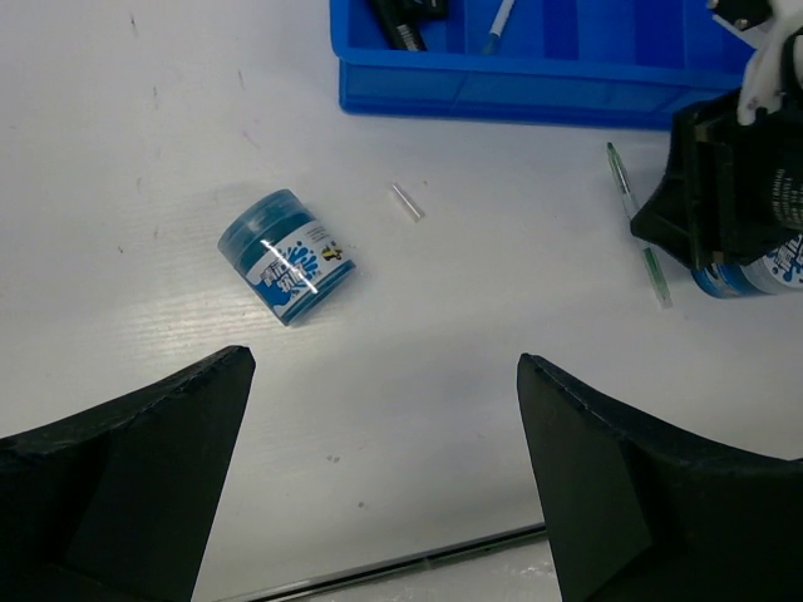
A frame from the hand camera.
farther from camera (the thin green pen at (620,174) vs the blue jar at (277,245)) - the thin green pen
